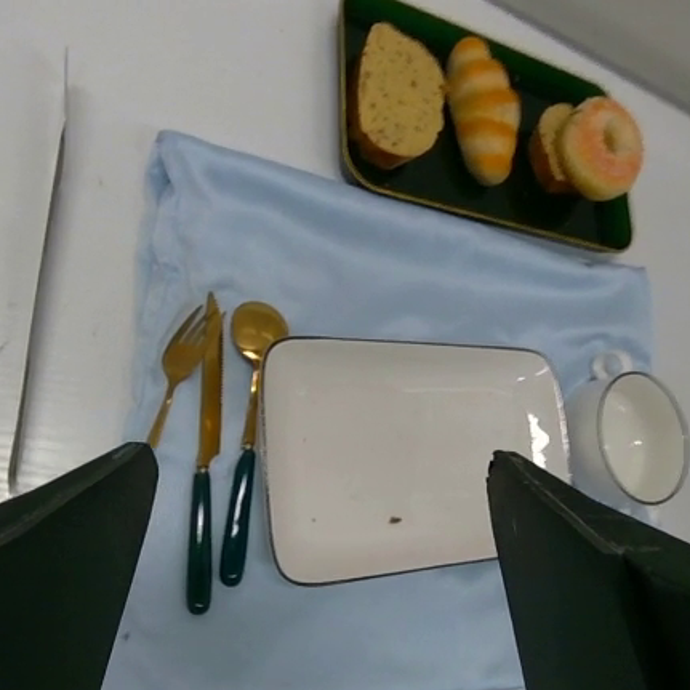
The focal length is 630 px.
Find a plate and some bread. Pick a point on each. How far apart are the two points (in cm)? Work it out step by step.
Plate: at (383, 433), depth ≈ 43.1 cm
Bread: at (397, 84), depth ≈ 48.4 cm
Offset across the image ≈ 26.7 cm
Depth offset = 48.4 − 43.1 = 5.3 cm
Straight-line distance = √(offset across the image² + depth offset²) = √(26.7² + 5.3²) = 27.2 cm
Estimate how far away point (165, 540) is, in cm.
36.1
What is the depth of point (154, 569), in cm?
35.5
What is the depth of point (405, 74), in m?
0.490
